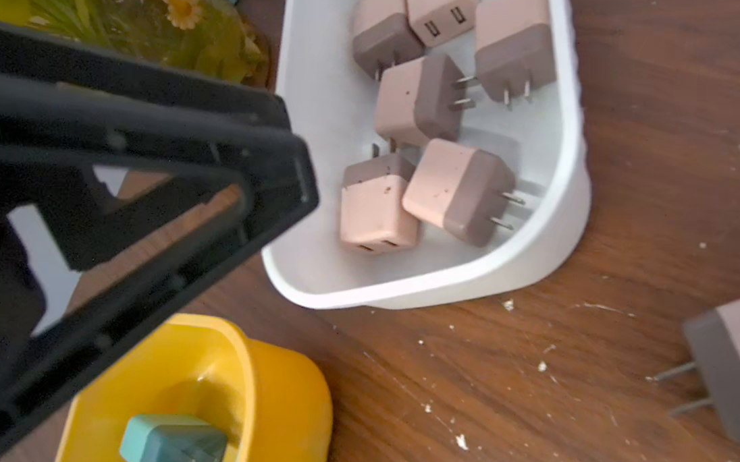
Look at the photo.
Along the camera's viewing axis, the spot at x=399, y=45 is 30.8 cm out.
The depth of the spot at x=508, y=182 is 23.4 cm.
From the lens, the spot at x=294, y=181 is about 10.9 cm away.
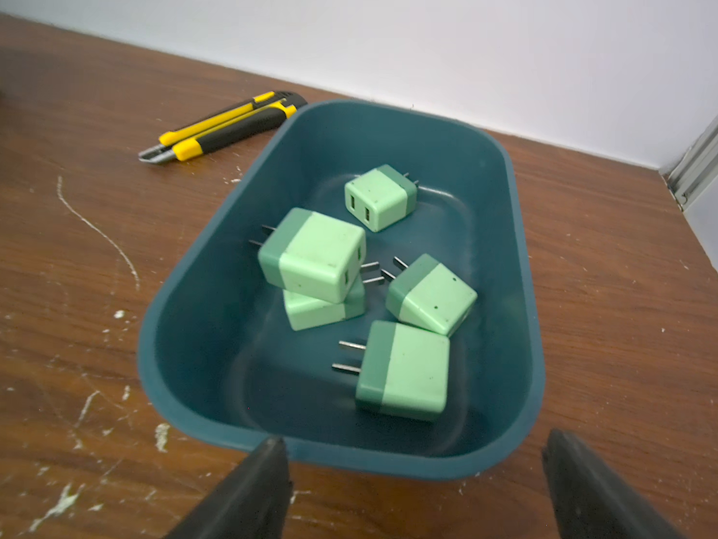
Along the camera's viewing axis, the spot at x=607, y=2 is 30.4 cm out.
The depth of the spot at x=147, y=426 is 18.7 cm.
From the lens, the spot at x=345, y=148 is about 28.9 cm away.
